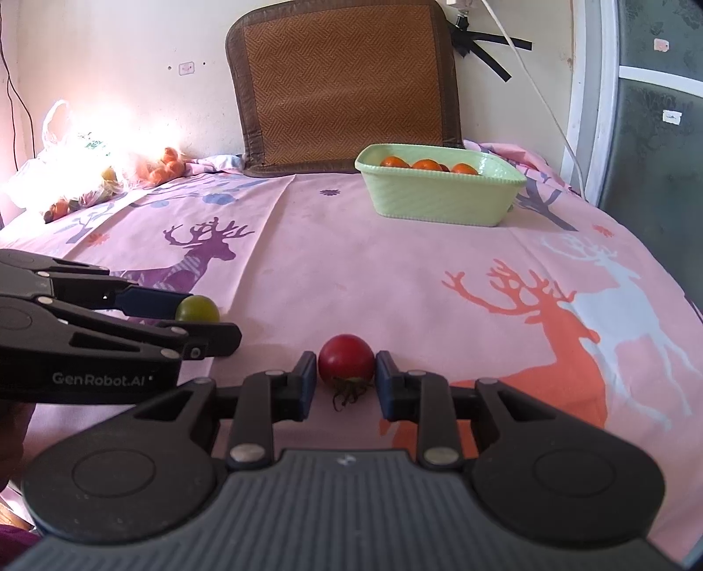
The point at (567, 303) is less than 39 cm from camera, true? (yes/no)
yes
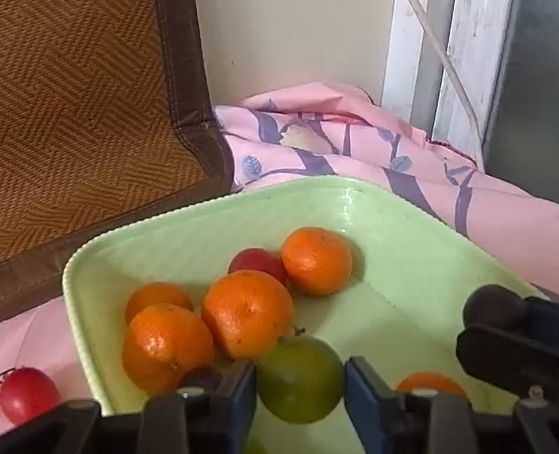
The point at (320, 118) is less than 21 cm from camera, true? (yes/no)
no
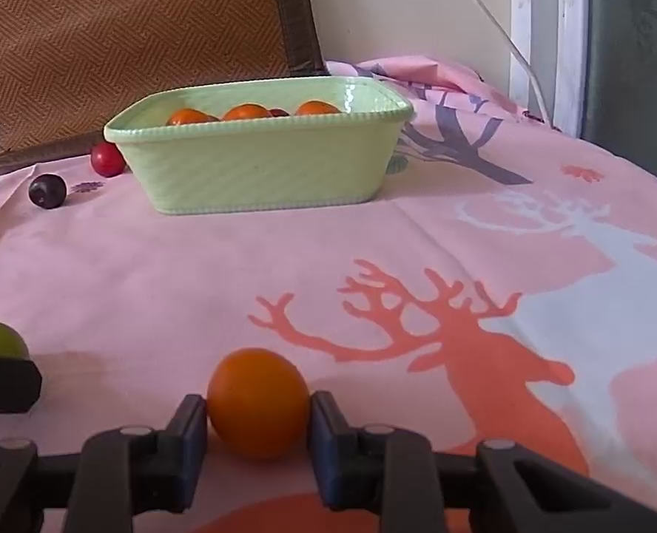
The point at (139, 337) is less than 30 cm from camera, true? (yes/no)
yes
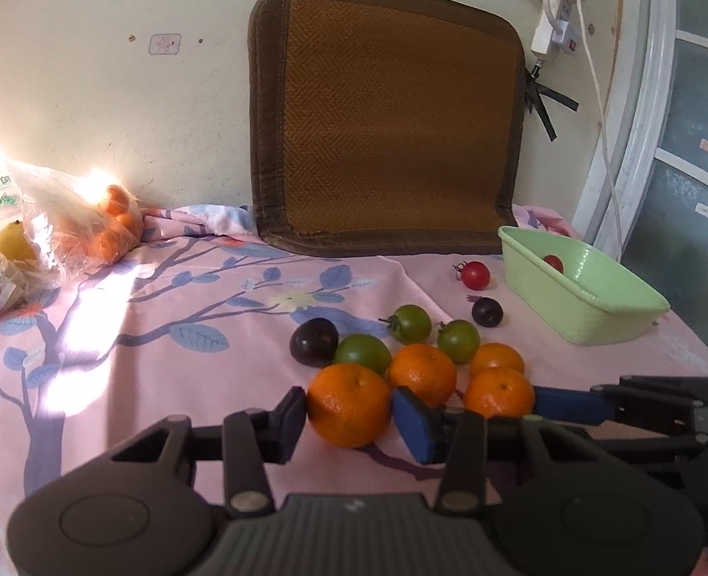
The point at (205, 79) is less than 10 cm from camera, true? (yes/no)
no
